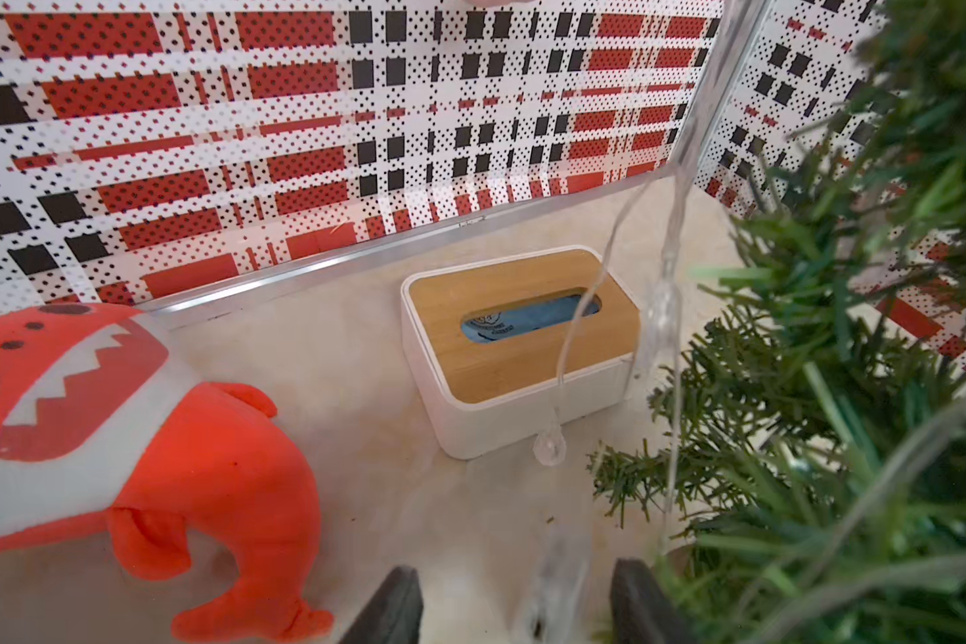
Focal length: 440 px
Query: If the frame stays fixed, which way must the picture move to put the orange plush in the centre, left or right?
Options: left | right
Result: right
Query: If this photo were rotated 180 degrees, which side would the orange plush be on, right or left?
Options: left | right
Result: right
